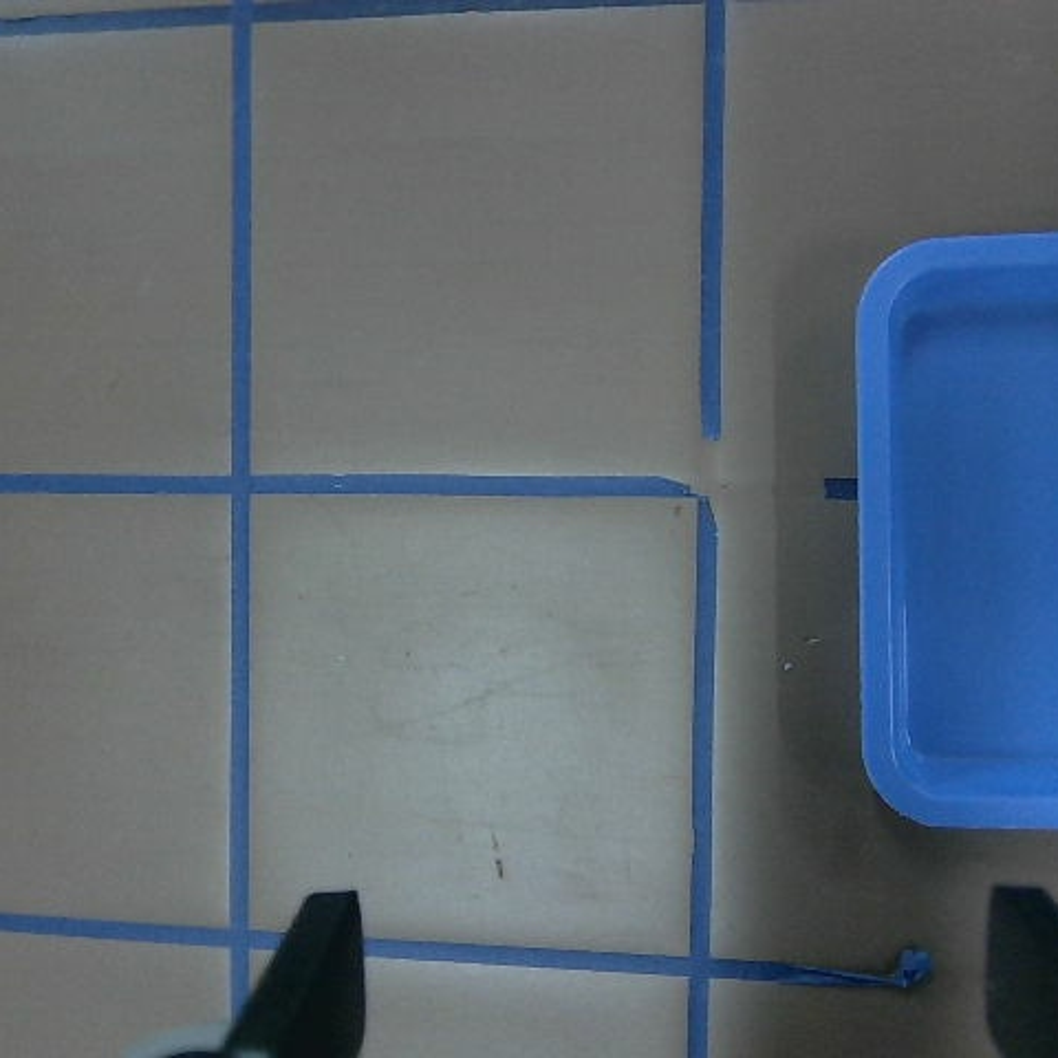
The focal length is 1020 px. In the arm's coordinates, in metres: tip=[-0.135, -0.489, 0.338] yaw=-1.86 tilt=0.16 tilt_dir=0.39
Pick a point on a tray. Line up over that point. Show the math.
Tray: pixel (951, 439)
Where the gripper would land: (704, 657)
Offset right in the image ≈ 0.118 m
Offset up in the image ≈ 0.104 m
Image right, in the arm's axes = (cos(yaw), sin(yaw)) = (cos(-1.86), sin(-1.86)) = (-0.285, -0.958)
Image up, in the arm's axes = (-sin(yaw), cos(yaw)) = (0.958, -0.285)
Move = offset right · image right + offset up · image up = 0.118 · (-0.285, -0.958) + 0.104 · (0.958, -0.285) = (0.066, -0.143) m
Target = tip + move = (-0.135, -0.489) + (0.066, -0.143) = (-0.069, -0.632) m
Length of the move = √(0.066² + (-0.143)²) = 0.157 m
Already lined up (within 0.02 m)? 0.157 ≥ 0.02, so no
